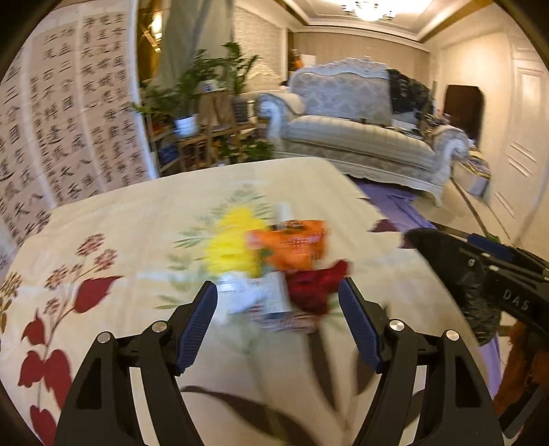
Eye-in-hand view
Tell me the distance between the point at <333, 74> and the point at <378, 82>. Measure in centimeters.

About 50 centimeters

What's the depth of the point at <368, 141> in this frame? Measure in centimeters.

About 142 centimeters

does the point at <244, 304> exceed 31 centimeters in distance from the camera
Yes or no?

No

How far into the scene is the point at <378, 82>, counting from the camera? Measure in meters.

About 1.59 meters

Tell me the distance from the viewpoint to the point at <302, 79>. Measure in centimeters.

About 187 centimeters

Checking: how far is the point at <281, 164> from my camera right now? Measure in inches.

About 16 inches

